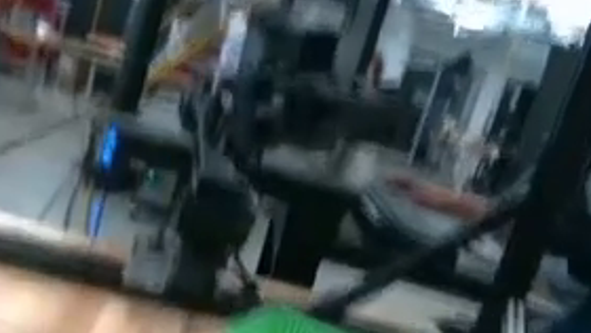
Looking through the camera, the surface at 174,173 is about 30.6 inches away.
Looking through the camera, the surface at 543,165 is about 29.3 inches away.
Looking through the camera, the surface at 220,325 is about 27.3 inches away.
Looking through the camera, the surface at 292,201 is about 37.2 inches away.
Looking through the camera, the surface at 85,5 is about 143.2 inches away.
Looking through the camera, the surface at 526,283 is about 30.7 inches away.
